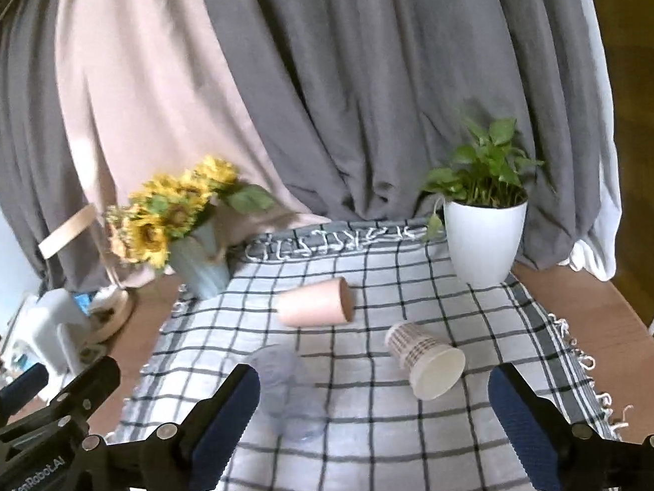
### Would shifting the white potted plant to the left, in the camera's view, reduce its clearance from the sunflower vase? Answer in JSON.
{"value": "yes"}

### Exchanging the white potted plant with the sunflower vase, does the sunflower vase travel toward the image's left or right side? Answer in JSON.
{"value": "right"}

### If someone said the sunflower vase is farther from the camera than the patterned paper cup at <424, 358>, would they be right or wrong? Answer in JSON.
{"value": "right"}

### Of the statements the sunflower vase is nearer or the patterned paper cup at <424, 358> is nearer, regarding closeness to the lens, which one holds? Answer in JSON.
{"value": "the patterned paper cup is nearer"}

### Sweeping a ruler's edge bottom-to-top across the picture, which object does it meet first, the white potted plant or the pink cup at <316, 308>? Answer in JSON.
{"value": "the pink cup"}

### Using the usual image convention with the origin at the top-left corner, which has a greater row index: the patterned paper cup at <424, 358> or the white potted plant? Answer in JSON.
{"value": "the patterned paper cup"}

